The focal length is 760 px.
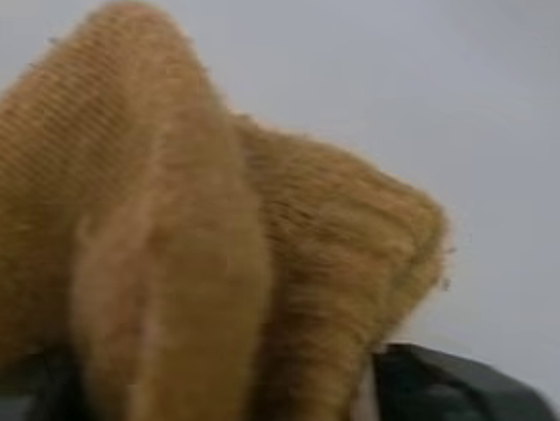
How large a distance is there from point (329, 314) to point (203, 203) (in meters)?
0.021

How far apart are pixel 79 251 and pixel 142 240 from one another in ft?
0.061

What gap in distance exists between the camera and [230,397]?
0.071 m

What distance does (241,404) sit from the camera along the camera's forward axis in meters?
0.073

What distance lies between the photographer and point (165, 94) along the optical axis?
0.269ft

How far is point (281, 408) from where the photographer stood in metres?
0.080

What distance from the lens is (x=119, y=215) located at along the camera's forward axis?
79 millimetres

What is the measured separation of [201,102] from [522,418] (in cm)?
4.5

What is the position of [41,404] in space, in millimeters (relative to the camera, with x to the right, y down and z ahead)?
(-22, 18, 66)

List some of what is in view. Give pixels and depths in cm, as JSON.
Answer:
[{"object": "mustard sock", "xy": [111, 391], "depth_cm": 7.1}]

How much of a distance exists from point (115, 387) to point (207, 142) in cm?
2.7

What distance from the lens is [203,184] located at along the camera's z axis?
0.075 m

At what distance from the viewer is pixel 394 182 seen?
0.094 meters

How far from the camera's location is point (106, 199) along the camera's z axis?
8.4 centimetres

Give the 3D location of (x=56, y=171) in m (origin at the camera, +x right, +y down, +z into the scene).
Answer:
(-0.026, -0.005, 0.087)
